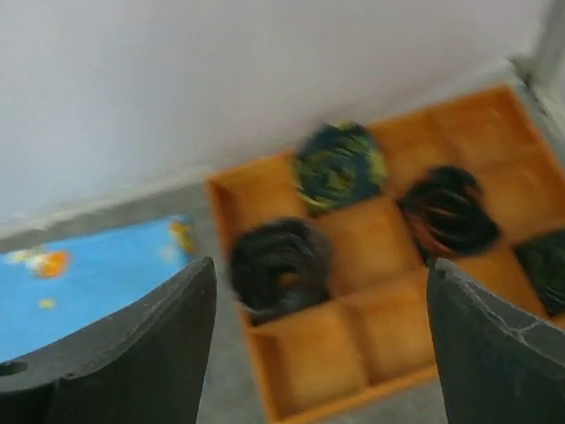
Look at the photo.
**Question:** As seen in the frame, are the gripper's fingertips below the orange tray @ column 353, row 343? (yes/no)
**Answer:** no

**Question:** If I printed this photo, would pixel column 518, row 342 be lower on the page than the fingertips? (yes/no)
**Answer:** yes

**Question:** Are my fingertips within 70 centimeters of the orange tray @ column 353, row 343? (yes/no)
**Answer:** yes

